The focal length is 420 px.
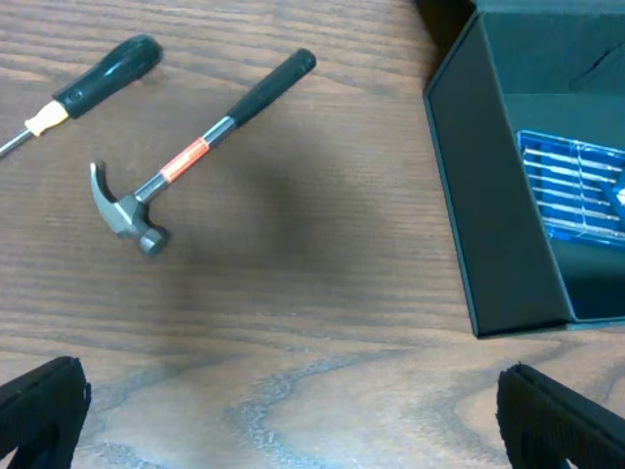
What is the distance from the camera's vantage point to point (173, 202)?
0.861ft

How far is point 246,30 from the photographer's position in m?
0.31

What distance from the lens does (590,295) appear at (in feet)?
0.94

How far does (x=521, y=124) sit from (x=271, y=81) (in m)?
0.19

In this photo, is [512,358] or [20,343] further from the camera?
[512,358]

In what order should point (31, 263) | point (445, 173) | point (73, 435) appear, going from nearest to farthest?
point (73, 435), point (31, 263), point (445, 173)

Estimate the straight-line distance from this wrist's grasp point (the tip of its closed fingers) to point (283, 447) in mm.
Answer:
158

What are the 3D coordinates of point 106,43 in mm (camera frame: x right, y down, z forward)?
(-147, -136, 293)

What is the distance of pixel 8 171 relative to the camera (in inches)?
9.95

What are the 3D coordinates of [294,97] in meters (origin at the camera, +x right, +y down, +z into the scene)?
(-0.013, -0.098, 0.301)

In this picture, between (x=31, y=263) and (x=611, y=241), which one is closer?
(x=31, y=263)

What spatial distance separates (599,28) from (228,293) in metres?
0.28

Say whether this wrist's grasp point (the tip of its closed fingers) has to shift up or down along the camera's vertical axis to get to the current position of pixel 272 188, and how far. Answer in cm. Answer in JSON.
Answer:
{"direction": "up", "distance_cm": 6.4}

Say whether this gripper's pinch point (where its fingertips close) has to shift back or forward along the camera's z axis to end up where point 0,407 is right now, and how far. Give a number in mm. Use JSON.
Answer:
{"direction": "back", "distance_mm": 28}

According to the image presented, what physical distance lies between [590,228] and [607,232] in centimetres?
1.2

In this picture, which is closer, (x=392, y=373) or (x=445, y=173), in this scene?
(x=392, y=373)

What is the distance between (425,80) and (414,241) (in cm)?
13.0

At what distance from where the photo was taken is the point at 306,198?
277 mm

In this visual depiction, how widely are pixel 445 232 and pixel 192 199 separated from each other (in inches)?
6.57

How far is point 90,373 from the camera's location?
0.23 meters

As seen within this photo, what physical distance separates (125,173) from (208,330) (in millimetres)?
113

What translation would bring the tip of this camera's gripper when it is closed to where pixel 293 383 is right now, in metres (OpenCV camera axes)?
(-0.006, 0.051, 0.145)

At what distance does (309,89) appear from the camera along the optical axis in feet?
1.00

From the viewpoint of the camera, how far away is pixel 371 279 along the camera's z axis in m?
0.27

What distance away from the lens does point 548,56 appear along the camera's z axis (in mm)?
291

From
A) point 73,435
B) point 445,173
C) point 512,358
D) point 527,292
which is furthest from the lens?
point 445,173

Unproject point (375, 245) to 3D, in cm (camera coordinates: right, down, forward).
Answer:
(4.0, 0.7, 27.4)
